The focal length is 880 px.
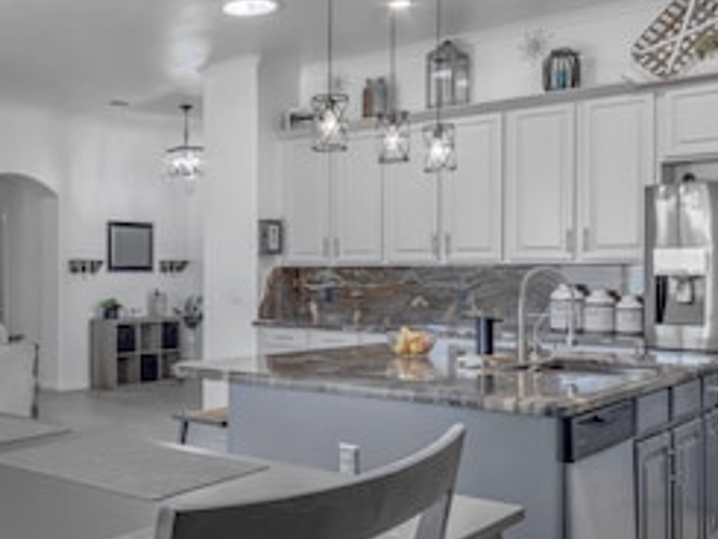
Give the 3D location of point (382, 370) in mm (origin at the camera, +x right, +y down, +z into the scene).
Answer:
(62, 377, 3388)

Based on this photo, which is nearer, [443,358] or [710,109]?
[443,358]

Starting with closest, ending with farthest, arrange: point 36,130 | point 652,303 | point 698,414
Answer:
point 698,414
point 652,303
point 36,130

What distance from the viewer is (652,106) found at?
584 centimetres

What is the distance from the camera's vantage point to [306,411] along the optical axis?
318 centimetres

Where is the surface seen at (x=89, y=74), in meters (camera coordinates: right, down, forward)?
(-2.23, -1.63, 6.99)

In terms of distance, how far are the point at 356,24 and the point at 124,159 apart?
418 cm

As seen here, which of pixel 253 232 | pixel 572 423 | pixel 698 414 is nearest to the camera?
pixel 572 423

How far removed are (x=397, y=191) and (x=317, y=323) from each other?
3.77ft

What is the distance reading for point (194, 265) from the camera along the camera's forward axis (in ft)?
33.9

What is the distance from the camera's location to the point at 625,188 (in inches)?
231

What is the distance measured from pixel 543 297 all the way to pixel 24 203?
536 cm

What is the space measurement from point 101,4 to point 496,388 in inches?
141

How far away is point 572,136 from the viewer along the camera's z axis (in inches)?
238

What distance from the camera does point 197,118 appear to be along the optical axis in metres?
9.49

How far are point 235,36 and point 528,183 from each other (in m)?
2.18

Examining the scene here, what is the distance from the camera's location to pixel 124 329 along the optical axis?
903cm

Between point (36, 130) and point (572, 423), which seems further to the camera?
point (36, 130)

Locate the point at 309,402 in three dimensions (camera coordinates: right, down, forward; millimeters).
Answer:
(-192, 475, 3171)

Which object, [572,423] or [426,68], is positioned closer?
[572,423]

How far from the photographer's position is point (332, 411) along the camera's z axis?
10.2ft

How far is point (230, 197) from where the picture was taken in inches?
266

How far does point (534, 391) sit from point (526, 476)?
284mm
